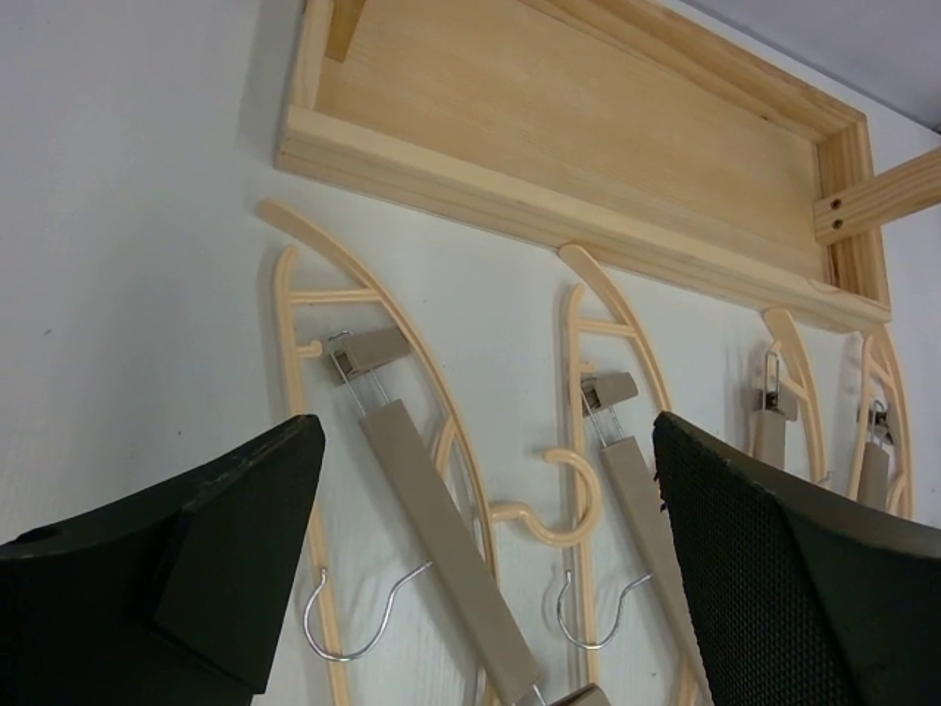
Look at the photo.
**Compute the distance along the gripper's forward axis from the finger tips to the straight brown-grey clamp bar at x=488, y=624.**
0.5 in

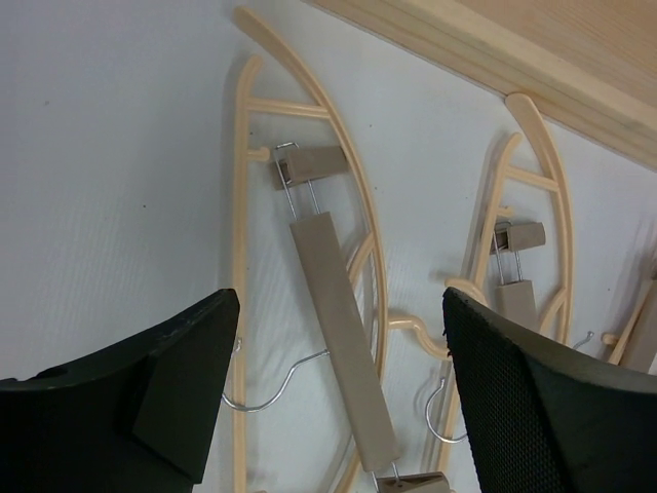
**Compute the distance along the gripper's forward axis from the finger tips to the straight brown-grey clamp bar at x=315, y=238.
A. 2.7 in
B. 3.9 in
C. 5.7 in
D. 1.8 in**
B

